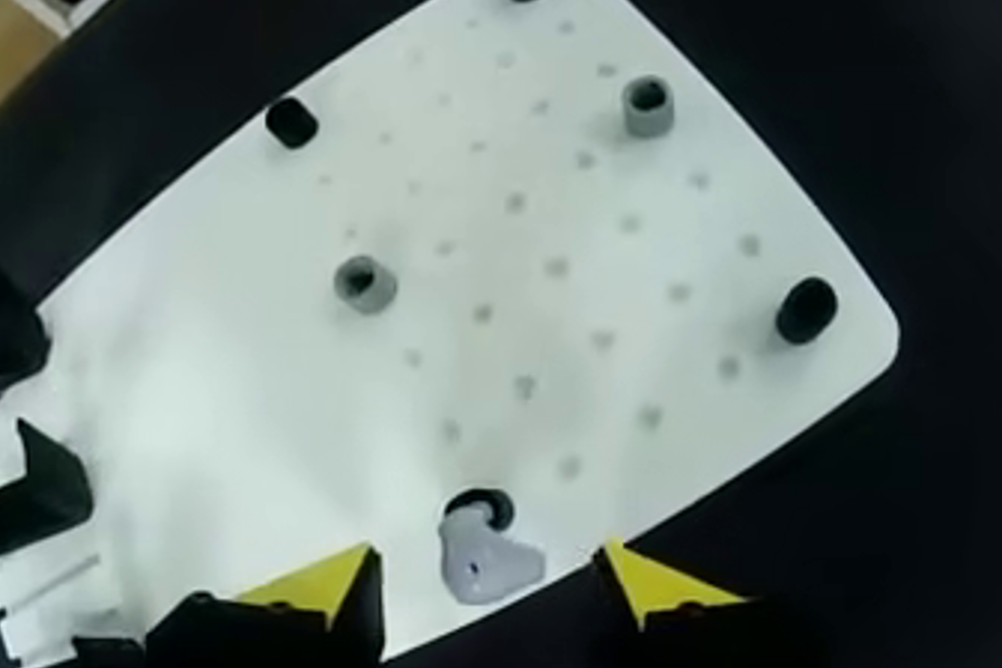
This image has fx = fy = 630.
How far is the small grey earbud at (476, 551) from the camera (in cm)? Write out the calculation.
Physical span ≈ 1.3 cm
Edges: (441, 573), (508, 533)
Apparent span = sqrt((508 - 441)^2 + (573 - 533)^2) = 78 px
Depth = focal length * physical span / apparent span = 630 * 1.3 / 78 = 10.5 cm
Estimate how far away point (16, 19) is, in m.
1.508
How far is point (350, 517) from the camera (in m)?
0.140
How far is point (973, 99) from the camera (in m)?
0.134
